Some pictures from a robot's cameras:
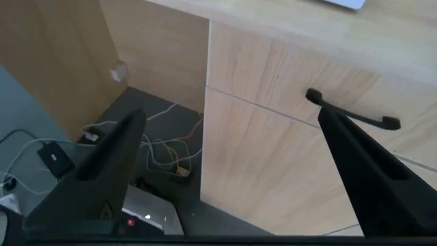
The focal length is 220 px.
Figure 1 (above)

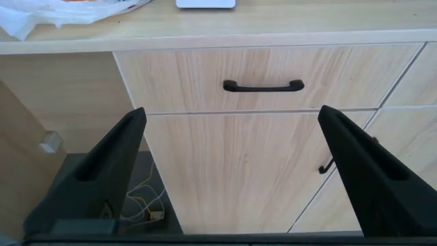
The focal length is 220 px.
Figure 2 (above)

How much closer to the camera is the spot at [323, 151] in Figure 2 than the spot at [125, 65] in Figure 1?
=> 82.6 cm
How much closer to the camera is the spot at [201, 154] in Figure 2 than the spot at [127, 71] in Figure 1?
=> 88.7 cm
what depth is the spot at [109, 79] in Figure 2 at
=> 96.3 cm
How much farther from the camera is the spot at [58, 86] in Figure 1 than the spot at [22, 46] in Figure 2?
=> 73.4 cm
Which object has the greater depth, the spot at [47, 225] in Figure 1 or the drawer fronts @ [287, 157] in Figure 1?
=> the drawer fronts @ [287, 157] in Figure 1
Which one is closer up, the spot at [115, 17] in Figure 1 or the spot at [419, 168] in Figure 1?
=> the spot at [419, 168] in Figure 1
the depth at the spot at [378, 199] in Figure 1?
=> 7.6 cm
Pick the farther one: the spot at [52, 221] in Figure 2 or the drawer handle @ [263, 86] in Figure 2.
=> the drawer handle @ [263, 86] in Figure 2
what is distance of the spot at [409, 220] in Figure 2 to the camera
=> 6.2 cm
